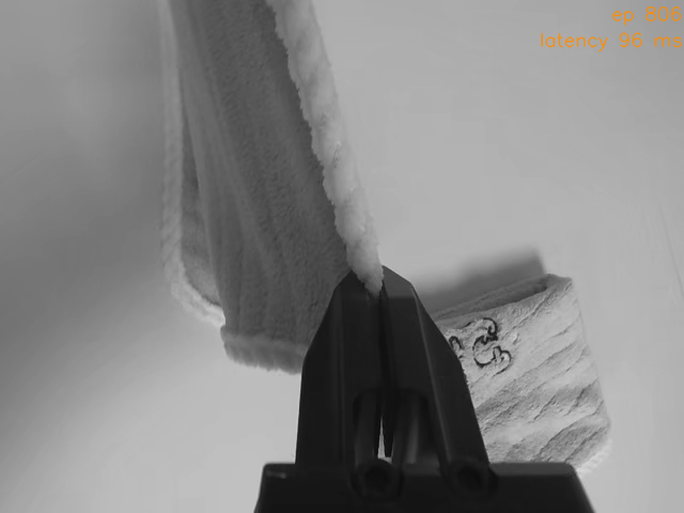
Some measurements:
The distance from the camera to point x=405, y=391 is 0.079 metres.
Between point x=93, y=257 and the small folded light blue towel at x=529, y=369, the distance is 0.239 metres.
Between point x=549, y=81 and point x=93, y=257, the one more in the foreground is point x=93, y=257.
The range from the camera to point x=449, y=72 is 0.225 metres.
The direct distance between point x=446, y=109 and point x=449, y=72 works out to 0.020 metres.
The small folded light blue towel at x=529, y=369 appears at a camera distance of 0.237 metres.
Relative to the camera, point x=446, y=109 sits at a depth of 0.226 metres.
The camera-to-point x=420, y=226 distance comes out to 0.230 metres.
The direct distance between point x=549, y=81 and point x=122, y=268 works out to 0.257 metres.
